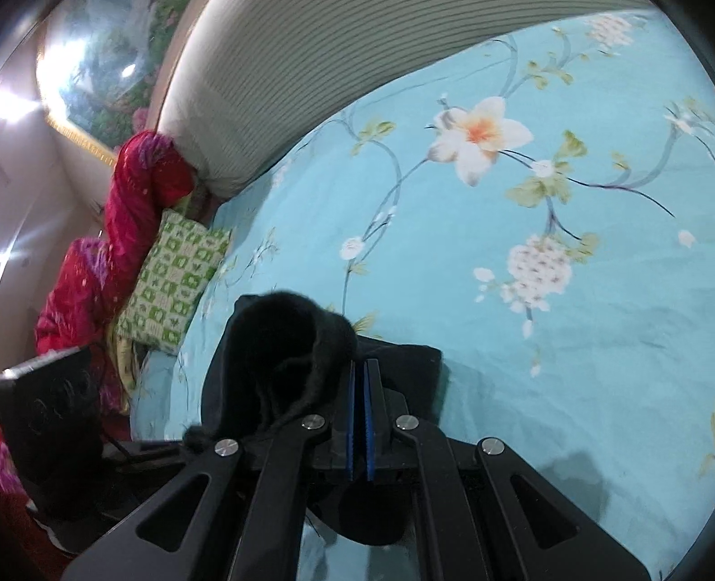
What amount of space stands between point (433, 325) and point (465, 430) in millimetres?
73

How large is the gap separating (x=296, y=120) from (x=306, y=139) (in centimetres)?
5.1

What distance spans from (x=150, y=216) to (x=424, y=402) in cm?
73.6

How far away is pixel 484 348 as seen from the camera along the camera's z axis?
14.7 cm

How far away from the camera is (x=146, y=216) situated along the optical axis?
52.9cm

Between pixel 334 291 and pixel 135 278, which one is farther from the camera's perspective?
pixel 135 278

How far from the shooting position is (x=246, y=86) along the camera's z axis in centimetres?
35.4

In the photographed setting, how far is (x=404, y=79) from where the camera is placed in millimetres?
281

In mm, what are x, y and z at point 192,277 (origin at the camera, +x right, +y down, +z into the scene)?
(-384, -30, 561)

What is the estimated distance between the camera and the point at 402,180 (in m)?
0.256

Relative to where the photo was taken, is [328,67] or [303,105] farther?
[303,105]

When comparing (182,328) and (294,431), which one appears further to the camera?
(182,328)

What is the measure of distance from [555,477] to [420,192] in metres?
0.239

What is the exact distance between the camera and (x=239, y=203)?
61.9 cm

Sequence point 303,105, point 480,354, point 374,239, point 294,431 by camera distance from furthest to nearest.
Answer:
point 303,105 > point 374,239 > point 480,354 > point 294,431

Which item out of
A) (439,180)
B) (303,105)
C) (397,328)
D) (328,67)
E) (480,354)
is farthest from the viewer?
(303,105)

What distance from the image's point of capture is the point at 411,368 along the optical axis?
145 mm

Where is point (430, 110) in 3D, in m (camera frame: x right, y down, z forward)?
(0.081, -0.198, 0.250)

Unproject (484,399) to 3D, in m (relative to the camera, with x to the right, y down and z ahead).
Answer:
(0.070, 0.060, 0.133)

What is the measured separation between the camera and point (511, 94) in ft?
0.607

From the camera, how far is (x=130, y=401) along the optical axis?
0.503m

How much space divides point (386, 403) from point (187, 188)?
2.431ft

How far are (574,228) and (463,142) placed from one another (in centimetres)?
14.0
